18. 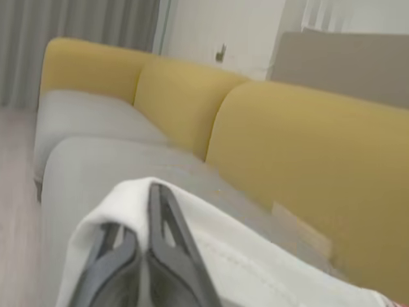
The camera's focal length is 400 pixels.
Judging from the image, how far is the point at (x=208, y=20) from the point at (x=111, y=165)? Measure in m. Approximately 1.70 m.
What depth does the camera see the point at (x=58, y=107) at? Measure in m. Approximately 1.91 m.
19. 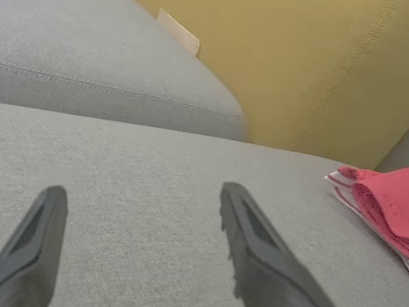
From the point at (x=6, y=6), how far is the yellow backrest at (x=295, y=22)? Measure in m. Approximately 0.51 m.
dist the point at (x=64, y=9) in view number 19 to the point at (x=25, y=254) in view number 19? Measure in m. Approximately 0.67 m.
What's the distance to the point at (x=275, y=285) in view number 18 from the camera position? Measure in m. Approximately 0.13 m.
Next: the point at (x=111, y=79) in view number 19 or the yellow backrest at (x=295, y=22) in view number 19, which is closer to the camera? The point at (x=111, y=79) in view number 19.
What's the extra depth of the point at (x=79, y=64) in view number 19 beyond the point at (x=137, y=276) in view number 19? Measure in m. Approximately 0.34 m.
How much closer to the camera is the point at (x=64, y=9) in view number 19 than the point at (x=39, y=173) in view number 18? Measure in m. 0.87 m.
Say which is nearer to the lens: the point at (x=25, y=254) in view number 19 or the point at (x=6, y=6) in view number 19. The point at (x=25, y=254) in view number 19.
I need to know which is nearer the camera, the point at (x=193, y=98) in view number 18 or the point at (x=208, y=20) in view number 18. The point at (x=193, y=98) in view number 18.
